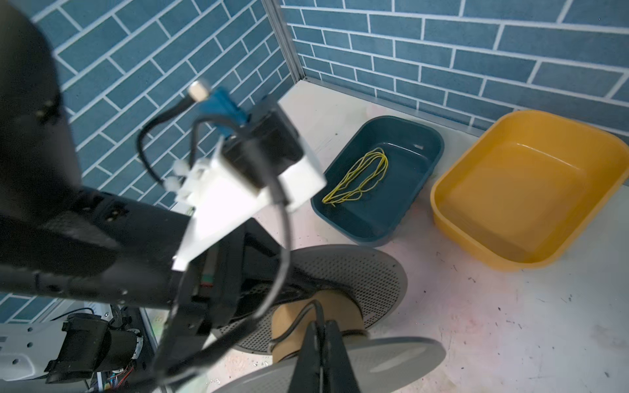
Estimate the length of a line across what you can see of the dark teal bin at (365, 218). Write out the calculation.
True size ≈ 24.1 cm
Edges: (340, 231), (411, 121)
Apparent size = √((411 - 340)² + (231 - 121)²) = 131 px
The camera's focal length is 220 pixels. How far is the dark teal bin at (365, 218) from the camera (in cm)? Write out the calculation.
Depth = focal length · true size / apparent size = 220 · 24.1 / 131 = 40.5 cm
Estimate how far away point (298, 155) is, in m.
0.103
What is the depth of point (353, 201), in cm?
45.1
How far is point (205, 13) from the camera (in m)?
0.534
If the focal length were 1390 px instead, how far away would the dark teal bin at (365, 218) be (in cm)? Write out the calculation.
Depth = focal length · true size / apparent size = 1390 · 24.1 / 131 = 255.7 cm
